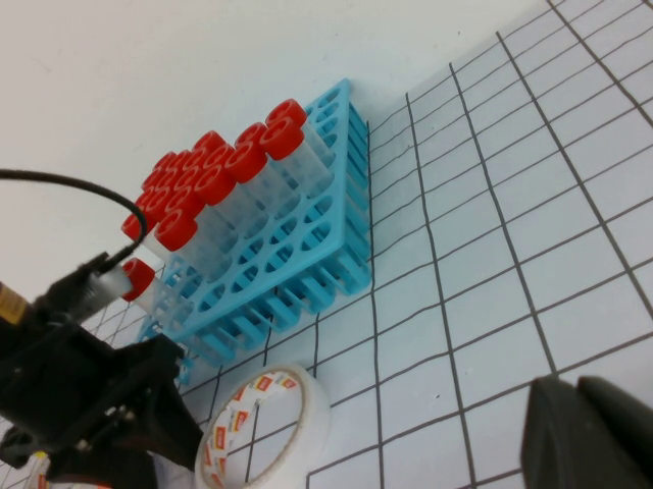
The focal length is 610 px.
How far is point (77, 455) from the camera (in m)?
0.341
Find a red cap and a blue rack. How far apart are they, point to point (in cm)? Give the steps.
Red cap: at (178, 228), depth ≈ 40.6 cm
Blue rack: at (309, 255), depth ≈ 37.1 cm
Difference across the image ≈ 8.9 cm
Depth difference = 40.6 - 37.1 = 3.5 cm
Straight-line distance = sqrt(difference across the image^2 + depth difference^2) = sqrt(8.9^2 + 3.5^2) = 9.6 cm
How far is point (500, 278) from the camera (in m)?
0.331
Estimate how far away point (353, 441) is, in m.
0.318
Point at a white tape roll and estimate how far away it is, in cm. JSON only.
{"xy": [296, 460], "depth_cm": 31.6}
